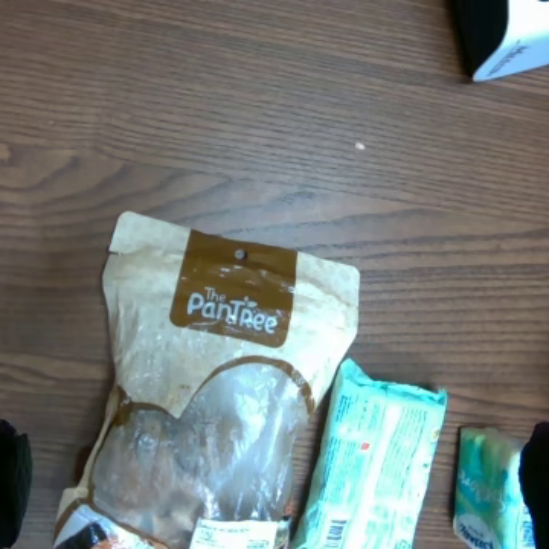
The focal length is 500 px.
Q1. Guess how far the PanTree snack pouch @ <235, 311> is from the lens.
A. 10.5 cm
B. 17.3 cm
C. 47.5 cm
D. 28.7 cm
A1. D. 28.7 cm

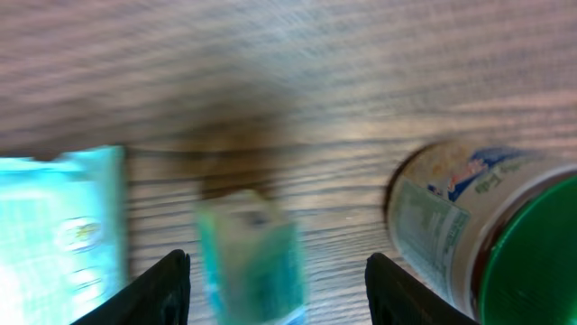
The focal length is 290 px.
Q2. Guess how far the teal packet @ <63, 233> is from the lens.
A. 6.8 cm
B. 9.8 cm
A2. B. 9.8 cm

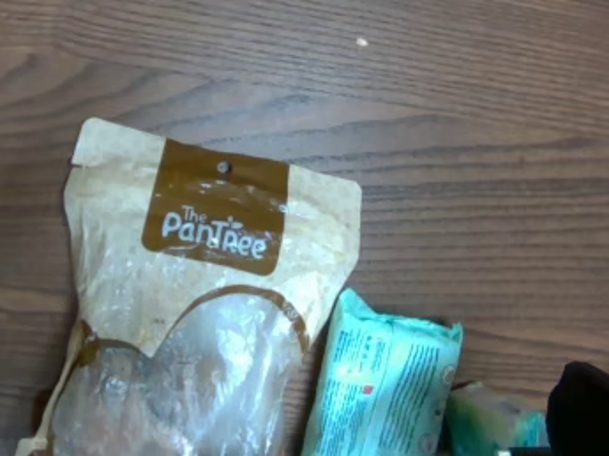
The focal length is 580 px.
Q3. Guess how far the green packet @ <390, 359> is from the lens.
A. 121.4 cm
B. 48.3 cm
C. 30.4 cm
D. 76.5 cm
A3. C. 30.4 cm

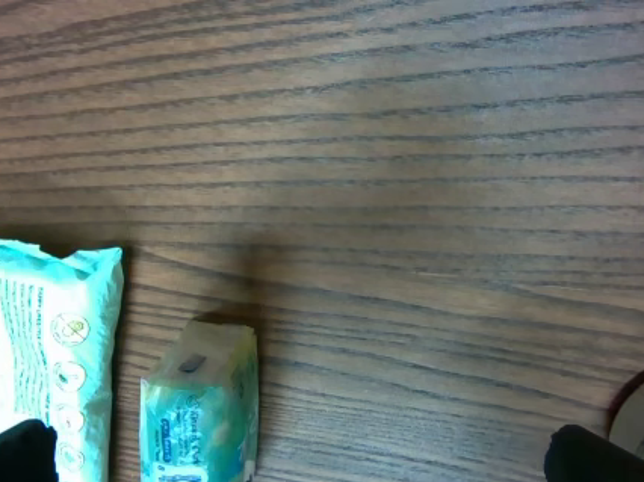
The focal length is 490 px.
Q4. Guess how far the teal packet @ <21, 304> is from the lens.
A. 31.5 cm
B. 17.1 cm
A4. B. 17.1 cm

